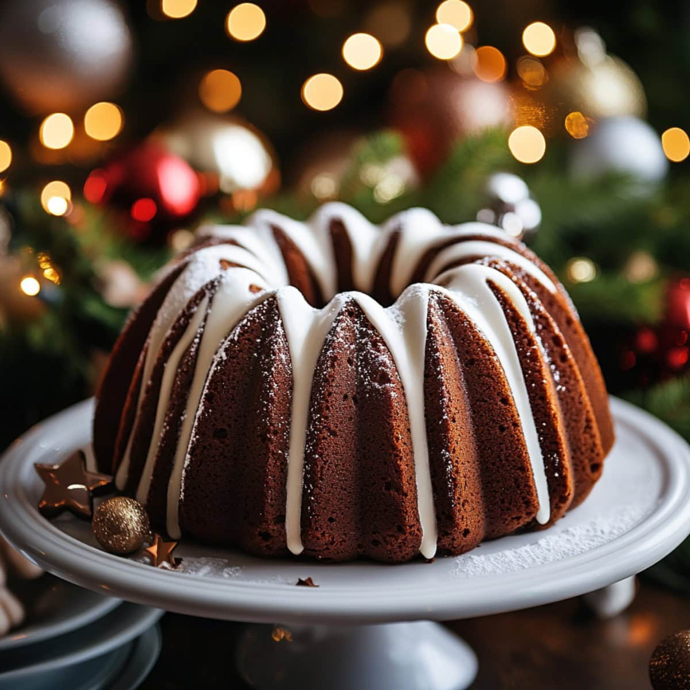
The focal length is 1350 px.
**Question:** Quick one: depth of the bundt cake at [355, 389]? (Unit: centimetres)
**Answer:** It's 59.4 cm away.

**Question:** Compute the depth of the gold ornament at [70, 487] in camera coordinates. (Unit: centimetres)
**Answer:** Somewhere near 61.0 cm.

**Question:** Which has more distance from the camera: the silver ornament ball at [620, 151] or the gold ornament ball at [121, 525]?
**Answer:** That would be the silver ornament ball.

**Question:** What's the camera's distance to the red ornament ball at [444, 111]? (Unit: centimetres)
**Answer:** That's 99.6 cm.

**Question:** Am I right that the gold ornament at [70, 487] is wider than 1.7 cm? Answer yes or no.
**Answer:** Yes

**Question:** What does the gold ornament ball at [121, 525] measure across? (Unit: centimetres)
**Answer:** roughly 2.4 cm

